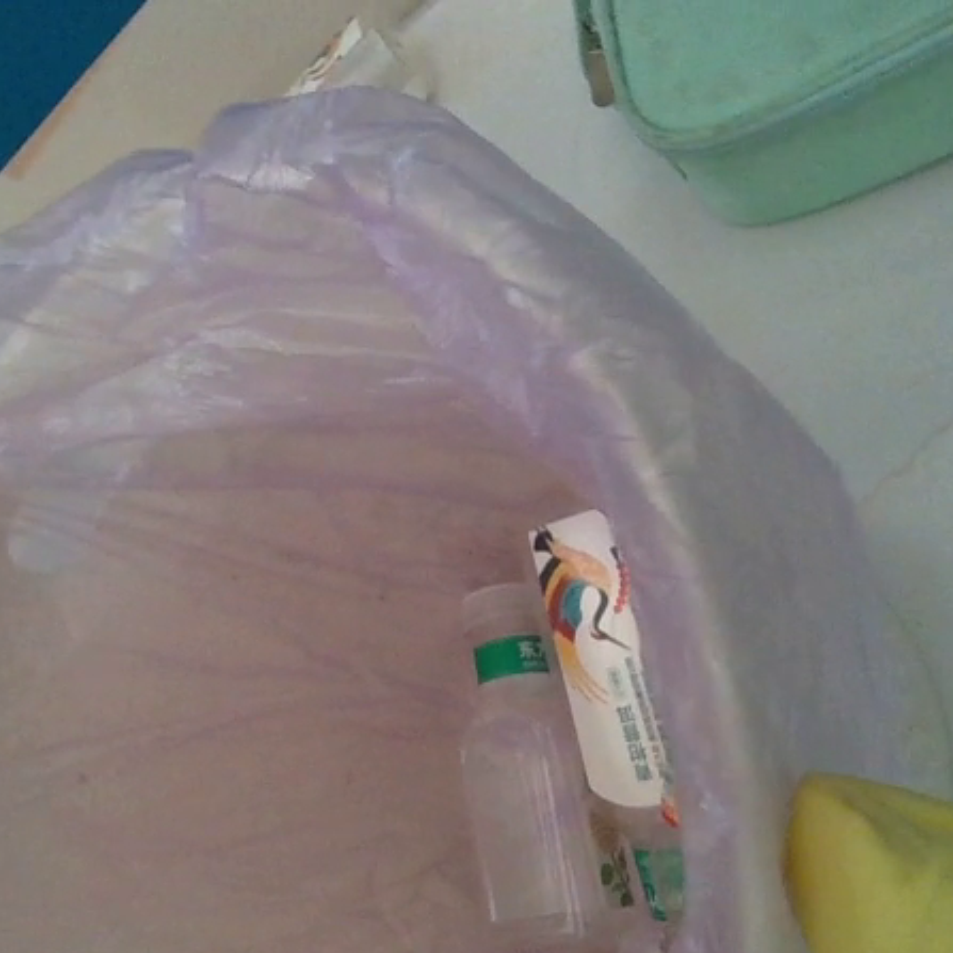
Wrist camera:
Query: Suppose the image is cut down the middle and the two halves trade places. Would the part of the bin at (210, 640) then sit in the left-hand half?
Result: No
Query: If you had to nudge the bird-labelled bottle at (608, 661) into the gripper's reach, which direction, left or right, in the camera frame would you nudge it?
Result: Left
